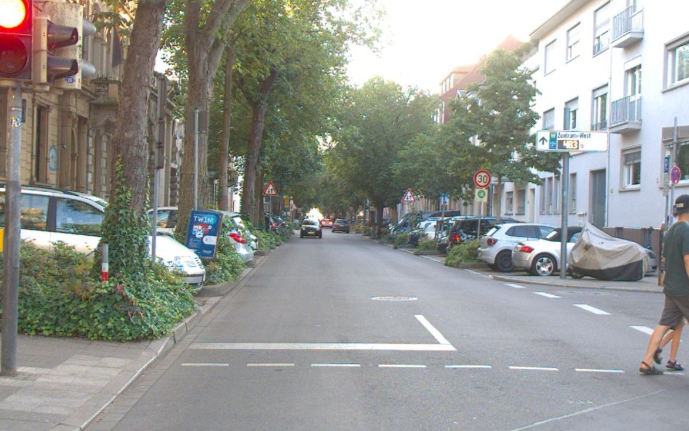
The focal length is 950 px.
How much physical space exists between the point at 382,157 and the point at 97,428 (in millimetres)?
59433

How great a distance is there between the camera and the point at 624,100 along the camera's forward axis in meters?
34.3

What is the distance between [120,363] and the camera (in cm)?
946

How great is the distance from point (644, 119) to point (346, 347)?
2527 cm

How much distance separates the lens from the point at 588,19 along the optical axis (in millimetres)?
40798

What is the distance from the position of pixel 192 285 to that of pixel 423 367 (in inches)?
206

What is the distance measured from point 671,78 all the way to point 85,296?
2556 centimetres

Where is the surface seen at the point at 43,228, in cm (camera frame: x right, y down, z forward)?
(-517, 22, 1637)

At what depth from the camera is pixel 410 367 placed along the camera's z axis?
31.6ft

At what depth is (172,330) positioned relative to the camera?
11.4 m

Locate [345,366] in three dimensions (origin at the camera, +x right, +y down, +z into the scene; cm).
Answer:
(1, 147, 972)

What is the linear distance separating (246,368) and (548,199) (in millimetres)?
39191

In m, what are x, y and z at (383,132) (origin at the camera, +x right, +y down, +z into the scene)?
(2.74, -5.56, 66.32)

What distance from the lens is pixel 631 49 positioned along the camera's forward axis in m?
35.1

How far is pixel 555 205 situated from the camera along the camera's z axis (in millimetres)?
45656

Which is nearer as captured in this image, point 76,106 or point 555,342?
point 555,342

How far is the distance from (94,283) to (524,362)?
16.7 feet

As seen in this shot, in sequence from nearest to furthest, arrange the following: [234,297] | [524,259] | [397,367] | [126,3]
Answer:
1. [397,367]
2. [126,3]
3. [234,297]
4. [524,259]

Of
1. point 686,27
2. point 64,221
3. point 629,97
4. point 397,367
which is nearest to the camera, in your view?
point 397,367

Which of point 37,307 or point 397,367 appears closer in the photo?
point 397,367

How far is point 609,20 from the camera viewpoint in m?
37.8

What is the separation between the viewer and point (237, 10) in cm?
2002

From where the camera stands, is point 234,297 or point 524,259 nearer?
point 234,297
